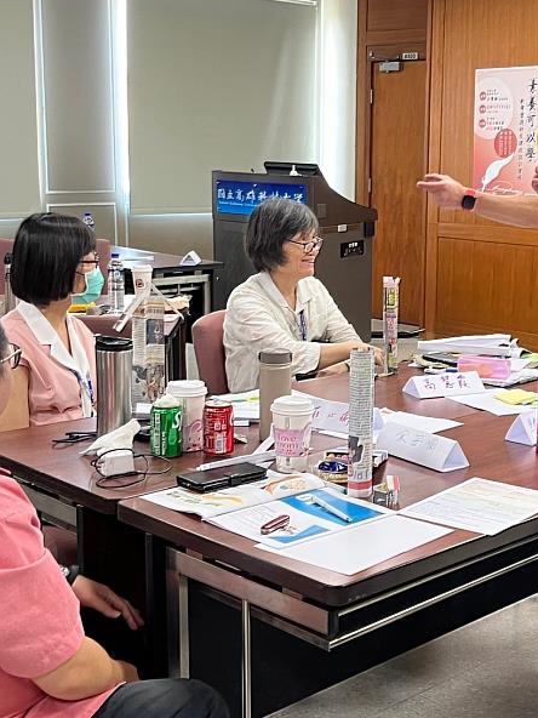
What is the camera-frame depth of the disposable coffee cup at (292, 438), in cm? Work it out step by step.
Edge pixels: (293, 393), (293, 473)
Physical size parallel to the image plane ≈ 16.3 cm
Size in pixels = 473 - 393 = 80 px
Focal length ≈ 1050 px
Distance from the camera = focal length × physical size / size in pixels = 1050 × 16.3 / 80 = 213.9 cm
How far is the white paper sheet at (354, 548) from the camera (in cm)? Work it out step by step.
Edge pixels: (277, 552), (451, 531)
Physical size parallel to the image plane ≈ 29.1 cm
Size in pixels = √((451 - 277)² + (552 - 531)²) = 175 px
Distance from the camera = focal length × physical size / size in pixels = 1050 × 29.1 / 175 = 174.6 cm
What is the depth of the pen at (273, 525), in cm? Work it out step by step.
Edge pixels: (260, 531), (290, 518)
Physical size parallel to the image plane ≈ 5.6 cm
Size in pixels = √((290 - 260)² + (531 - 518)²) = 33 px
Distance from the camera = focal length × physical size / size in pixels = 1050 × 5.6 / 33 = 178.2 cm
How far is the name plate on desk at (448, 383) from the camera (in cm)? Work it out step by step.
Edge pixels: (402, 389), (483, 382)
Physical size parallel to the image plane ≈ 22.7 cm
Size in pixels = √((483 - 402)² + (389 - 382)²) = 81 px
Distance from the camera = focal length × physical size / size in pixels = 1050 × 22.7 / 81 = 294.3 cm
